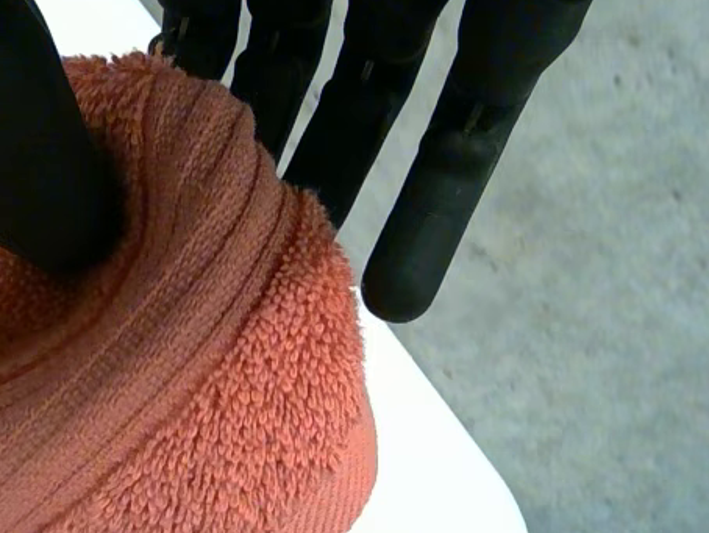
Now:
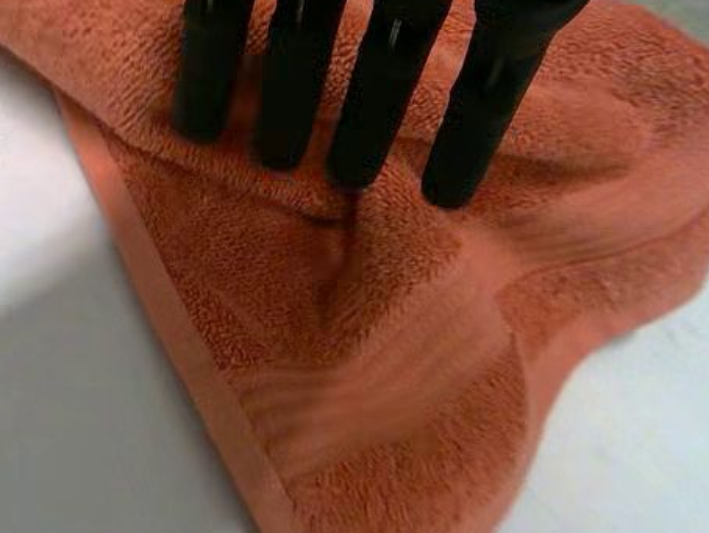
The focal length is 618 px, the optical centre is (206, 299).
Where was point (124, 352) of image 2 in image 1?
out of view
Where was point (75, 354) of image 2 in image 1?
out of view
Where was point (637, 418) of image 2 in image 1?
out of view
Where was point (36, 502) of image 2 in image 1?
out of view
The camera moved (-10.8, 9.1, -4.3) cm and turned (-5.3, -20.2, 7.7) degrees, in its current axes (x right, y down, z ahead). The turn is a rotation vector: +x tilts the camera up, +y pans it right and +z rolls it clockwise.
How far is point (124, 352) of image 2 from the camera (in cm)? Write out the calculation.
In image 1: out of view, so can't triangulate
Depth ≈ 18.6 cm
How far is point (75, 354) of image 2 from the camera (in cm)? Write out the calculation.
In image 1: out of view, so can't triangulate
Depth ≈ 18.2 cm
